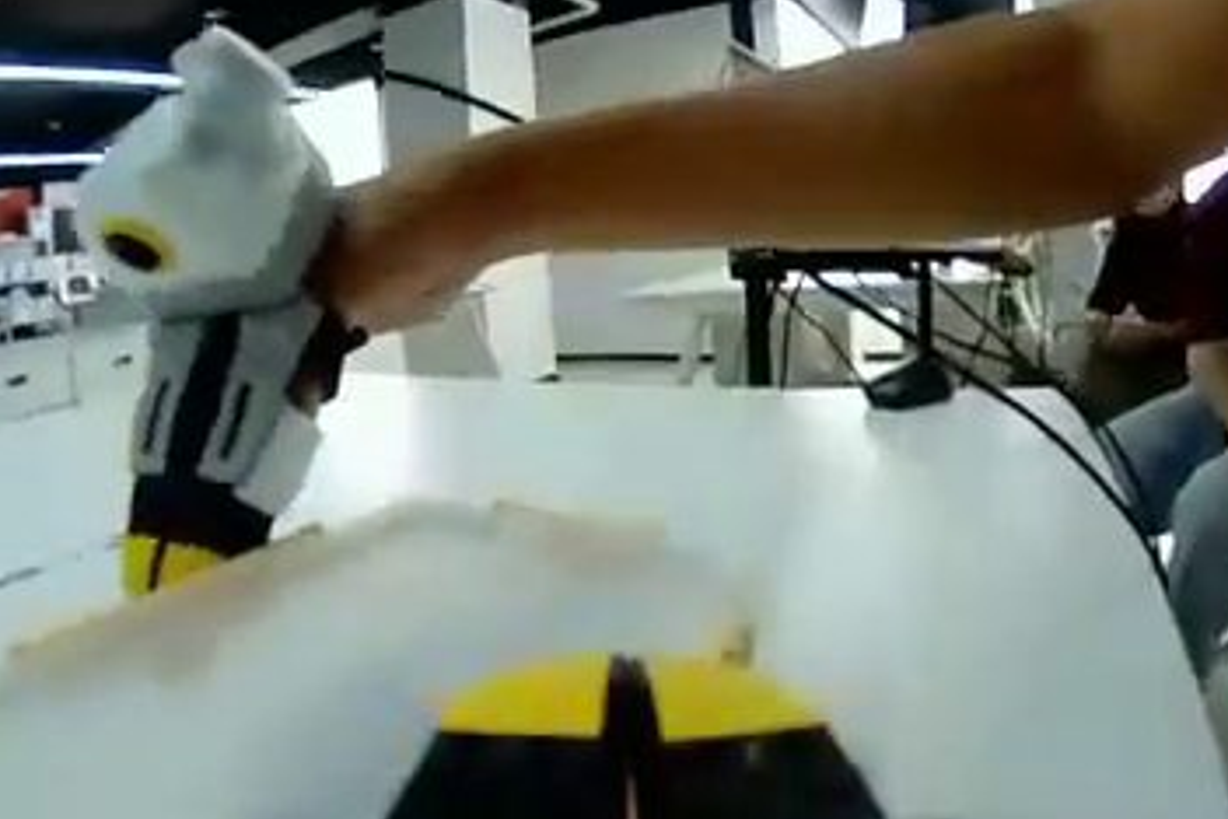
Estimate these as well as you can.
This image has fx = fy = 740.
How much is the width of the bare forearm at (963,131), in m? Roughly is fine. Just about 0.06 metres.
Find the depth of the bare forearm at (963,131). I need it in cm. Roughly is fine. Depth: 23 centimetres.
